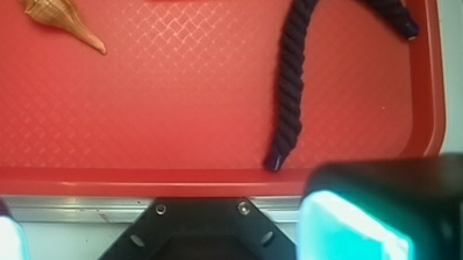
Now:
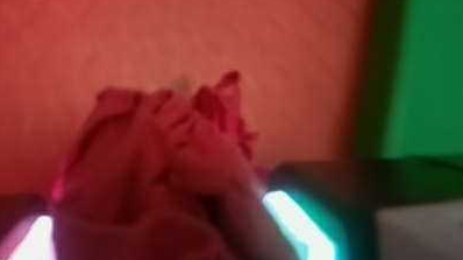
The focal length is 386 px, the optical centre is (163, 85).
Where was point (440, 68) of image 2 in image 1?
out of view
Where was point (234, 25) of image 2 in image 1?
out of view
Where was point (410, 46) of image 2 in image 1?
out of view
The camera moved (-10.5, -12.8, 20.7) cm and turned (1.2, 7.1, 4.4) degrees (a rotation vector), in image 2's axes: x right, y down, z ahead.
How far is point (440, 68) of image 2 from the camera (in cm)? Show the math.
Match in image 1: out of view, so can't triangulate
Depth by eye ≈ 8.2 cm
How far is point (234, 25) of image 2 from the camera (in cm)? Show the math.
Match in image 1: out of view, so can't triangulate
Depth by eye ≈ 9.2 cm
